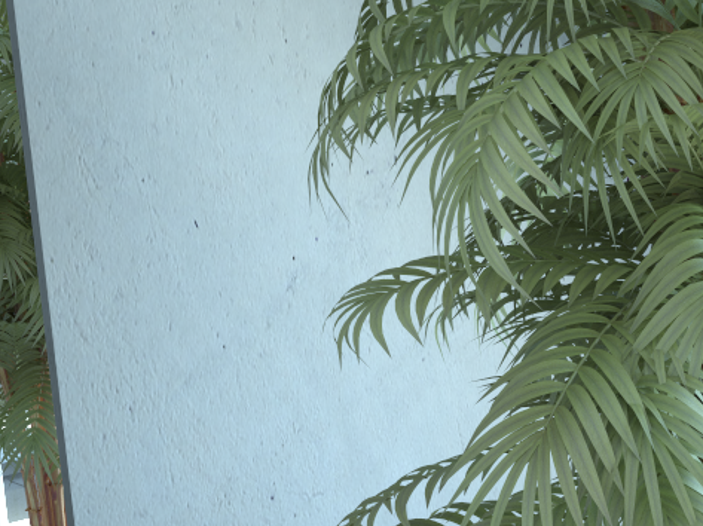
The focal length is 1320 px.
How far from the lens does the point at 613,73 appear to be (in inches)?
48.2

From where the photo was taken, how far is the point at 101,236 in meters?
2.21

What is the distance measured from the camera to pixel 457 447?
266 cm

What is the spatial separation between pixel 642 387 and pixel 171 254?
1230 millimetres

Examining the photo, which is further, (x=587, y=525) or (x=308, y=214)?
(x=308, y=214)

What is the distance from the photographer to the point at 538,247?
4.70 ft

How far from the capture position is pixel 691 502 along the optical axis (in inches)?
44.9

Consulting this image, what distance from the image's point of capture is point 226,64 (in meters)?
2.35

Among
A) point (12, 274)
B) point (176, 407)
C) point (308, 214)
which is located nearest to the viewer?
point (12, 274)

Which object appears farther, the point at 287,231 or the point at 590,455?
the point at 287,231

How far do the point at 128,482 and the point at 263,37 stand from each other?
827mm

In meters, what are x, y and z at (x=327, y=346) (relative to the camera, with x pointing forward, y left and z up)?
(2.48, 0.04, -0.16)

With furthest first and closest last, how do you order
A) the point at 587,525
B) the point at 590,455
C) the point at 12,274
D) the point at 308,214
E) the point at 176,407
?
the point at 308,214 → the point at 176,407 → the point at 12,274 → the point at 587,525 → the point at 590,455

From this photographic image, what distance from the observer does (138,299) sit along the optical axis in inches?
88.6

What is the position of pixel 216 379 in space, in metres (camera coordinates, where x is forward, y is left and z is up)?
(2.34, 0.24, -0.21)

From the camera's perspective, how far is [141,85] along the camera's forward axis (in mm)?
2252

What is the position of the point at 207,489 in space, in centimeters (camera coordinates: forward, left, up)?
(233, 25, -40)

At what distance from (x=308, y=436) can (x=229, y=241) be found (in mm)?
398

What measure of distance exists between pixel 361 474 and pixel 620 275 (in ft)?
4.16

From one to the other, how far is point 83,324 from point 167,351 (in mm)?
164

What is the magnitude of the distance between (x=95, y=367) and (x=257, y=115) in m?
0.54

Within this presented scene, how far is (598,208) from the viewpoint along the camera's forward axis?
161 centimetres

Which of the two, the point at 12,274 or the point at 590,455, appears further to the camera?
the point at 12,274
